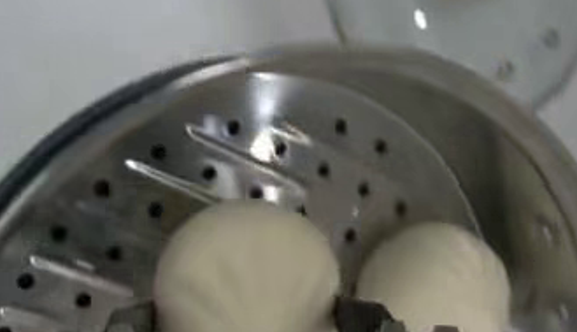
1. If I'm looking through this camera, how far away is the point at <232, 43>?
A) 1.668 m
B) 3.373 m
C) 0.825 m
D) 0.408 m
D)
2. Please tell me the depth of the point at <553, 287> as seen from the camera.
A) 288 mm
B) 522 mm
A)
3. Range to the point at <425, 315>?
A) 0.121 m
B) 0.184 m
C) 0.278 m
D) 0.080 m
C)
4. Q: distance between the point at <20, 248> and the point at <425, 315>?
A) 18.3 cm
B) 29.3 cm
A)
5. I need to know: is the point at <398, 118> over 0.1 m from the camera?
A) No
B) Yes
B)
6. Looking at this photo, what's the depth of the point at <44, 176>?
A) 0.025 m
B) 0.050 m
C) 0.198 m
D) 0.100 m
C)
